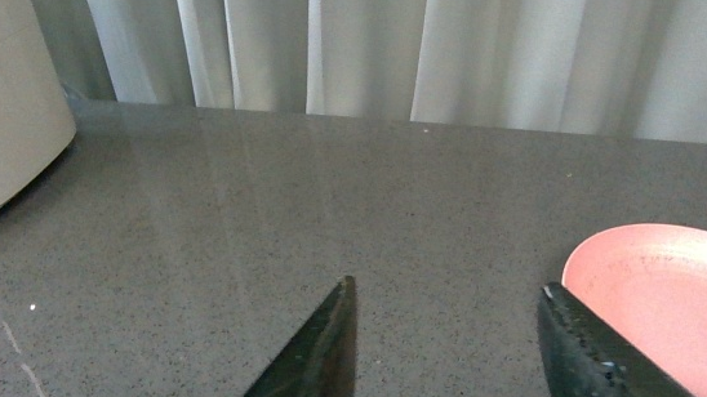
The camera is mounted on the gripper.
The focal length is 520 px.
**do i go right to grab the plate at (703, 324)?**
yes

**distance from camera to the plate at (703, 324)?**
about 0.412 meters

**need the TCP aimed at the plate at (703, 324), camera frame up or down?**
down

